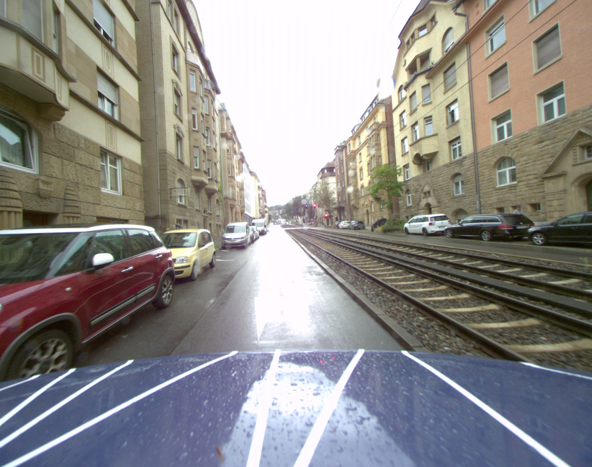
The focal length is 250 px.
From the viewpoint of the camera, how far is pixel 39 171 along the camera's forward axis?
259 inches

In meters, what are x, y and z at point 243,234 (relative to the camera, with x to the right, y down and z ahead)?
(-3.72, 0.07, 16.81)

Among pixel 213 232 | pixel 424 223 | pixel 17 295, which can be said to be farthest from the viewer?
pixel 213 232

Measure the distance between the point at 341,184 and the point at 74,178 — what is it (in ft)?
179

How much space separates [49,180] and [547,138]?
24168mm

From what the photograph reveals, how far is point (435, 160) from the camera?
25.8 meters

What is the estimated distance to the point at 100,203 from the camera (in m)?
8.94

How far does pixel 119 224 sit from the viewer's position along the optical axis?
10.3 meters

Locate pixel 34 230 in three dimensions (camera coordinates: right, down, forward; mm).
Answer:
(-7838, -98, 6781)

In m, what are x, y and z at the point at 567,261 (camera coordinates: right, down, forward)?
(8.97, 0.92, 8.95)

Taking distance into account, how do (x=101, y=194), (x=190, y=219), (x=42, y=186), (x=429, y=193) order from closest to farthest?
(x=42, y=186), (x=101, y=194), (x=190, y=219), (x=429, y=193)

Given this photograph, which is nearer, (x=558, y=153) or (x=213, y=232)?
(x=558, y=153)

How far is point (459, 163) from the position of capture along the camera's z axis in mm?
22570

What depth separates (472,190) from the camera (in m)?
21.4

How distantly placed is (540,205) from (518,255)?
30.9 feet

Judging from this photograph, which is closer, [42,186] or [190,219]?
[42,186]

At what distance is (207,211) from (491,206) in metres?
23.5

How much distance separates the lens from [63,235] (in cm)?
724

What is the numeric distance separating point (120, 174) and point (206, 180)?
10.5 m

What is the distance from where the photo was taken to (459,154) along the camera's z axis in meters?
22.9

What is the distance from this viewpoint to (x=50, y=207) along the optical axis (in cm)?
689

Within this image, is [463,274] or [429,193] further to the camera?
[429,193]

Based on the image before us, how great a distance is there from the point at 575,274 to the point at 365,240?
1349cm
